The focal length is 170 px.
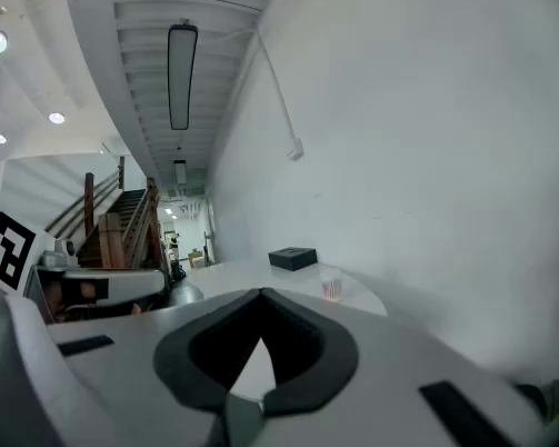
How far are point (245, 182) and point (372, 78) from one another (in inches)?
51.70

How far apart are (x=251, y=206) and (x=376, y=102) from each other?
47.75 inches

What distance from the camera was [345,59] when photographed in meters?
0.46

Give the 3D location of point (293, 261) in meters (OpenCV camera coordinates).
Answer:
(0.067, 0.177, 0.774)

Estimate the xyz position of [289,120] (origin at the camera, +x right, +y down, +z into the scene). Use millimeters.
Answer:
(65, -560, 822)

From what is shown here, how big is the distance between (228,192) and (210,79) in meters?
1.41

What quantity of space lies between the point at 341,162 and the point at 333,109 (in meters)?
0.22

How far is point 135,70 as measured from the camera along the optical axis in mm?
863

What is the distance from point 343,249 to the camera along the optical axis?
26.97 inches

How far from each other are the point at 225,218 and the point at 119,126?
1.93 meters

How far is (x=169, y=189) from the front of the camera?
3.78 m

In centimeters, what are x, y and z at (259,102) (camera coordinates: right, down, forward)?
(-13.2, -89.7, 106.0)

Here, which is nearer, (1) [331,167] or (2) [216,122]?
(1) [331,167]

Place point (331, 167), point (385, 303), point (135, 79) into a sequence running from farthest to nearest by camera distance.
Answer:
point (135, 79) > point (331, 167) > point (385, 303)

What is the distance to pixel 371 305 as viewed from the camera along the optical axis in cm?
38.9

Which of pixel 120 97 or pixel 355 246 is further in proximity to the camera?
pixel 120 97

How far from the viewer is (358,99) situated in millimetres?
482

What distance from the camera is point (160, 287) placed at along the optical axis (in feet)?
0.46

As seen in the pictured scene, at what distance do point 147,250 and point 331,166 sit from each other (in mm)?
3113

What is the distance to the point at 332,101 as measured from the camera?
57.0cm

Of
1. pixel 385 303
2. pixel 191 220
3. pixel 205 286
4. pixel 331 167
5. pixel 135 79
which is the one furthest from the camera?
pixel 191 220

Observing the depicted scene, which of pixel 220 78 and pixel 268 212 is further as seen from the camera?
pixel 220 78

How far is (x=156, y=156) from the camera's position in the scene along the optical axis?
2484mm
